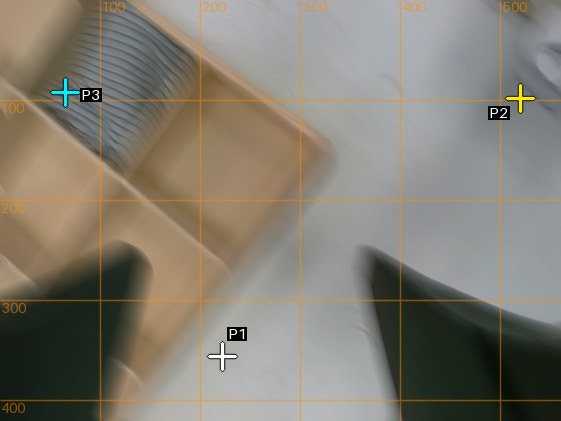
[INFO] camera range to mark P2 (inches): 12
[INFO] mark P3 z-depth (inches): 12
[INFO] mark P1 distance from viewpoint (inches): 12
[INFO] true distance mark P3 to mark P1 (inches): 10
